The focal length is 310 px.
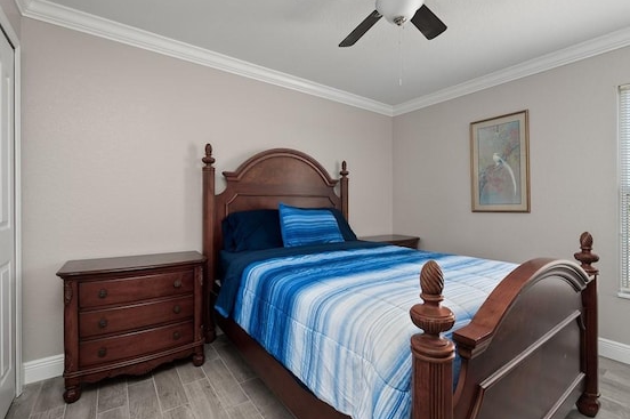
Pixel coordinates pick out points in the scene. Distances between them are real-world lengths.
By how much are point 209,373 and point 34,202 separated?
1.67 meters

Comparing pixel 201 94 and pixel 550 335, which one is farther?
pixel 201 94

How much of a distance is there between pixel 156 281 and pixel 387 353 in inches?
68.3

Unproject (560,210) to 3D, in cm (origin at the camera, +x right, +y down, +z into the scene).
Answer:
(221, 1, 273)

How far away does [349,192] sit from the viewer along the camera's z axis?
12.6 feet

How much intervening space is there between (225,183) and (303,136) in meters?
1.07

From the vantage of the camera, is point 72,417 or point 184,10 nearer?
point 72,417

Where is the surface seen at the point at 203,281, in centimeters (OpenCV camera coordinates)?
(-91, 59, 253)

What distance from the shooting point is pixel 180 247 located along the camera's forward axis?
2663 mm

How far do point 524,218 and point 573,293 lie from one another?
1.56 m

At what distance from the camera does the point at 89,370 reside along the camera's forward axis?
6.20 ft

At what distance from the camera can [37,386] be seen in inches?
79.8

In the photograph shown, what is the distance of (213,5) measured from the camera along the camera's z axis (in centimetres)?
215

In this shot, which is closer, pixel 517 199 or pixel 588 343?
pixel 588 343

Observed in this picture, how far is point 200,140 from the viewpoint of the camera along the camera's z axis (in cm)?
279

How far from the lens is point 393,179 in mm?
4296

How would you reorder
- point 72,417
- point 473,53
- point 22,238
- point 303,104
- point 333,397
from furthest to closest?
point 303,104
point 473,53
point 22,238
point 72,417
point 333,397

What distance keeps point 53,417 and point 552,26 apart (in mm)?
4207

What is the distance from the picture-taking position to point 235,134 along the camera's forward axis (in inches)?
118

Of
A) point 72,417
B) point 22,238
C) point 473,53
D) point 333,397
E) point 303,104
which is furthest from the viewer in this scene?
point 303,104

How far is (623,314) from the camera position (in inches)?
93.7

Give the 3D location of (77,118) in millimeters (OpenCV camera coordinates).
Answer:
(-1715, -654, 2270)

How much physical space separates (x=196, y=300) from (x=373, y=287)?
143 cm
